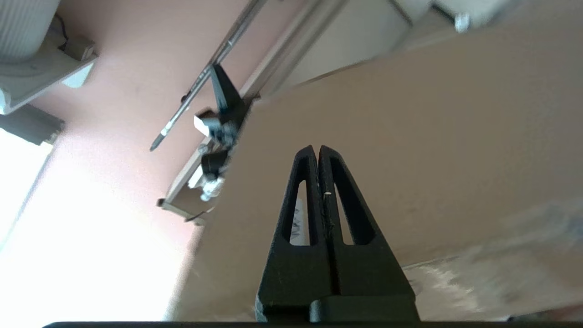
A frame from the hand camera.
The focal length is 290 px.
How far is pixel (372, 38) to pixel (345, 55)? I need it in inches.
4.4in.

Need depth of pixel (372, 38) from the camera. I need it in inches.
40.7in.

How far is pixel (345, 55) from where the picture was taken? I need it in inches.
41.2in.

